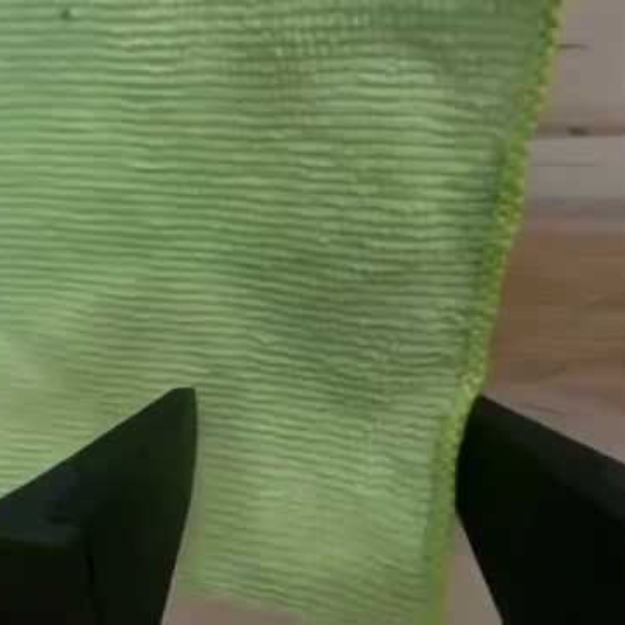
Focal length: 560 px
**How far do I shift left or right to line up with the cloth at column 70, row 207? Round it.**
Something like 5 cm left.

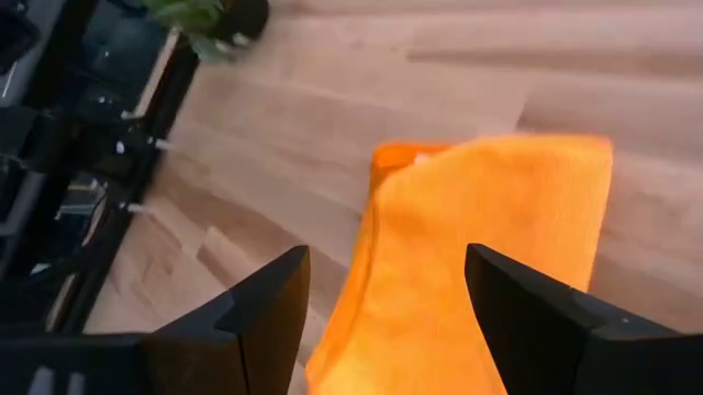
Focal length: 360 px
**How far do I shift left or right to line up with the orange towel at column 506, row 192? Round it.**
Something like 8 cm right.

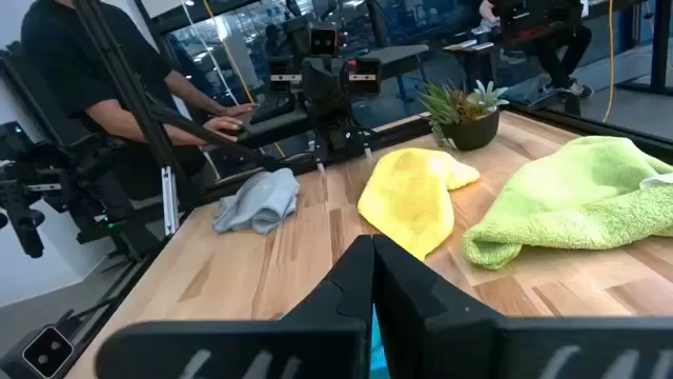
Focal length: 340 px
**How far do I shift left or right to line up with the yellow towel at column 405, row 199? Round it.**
Something like 7 cm right.

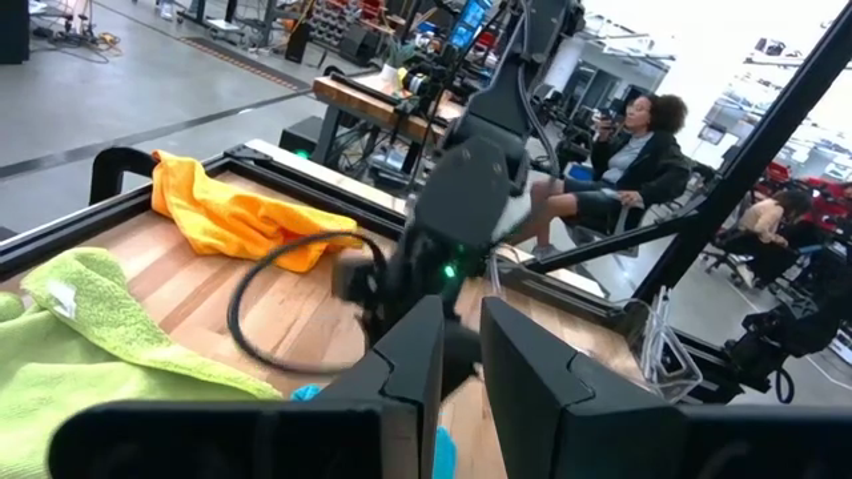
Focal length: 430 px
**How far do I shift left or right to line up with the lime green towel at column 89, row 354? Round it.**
Something like 26 cm left.

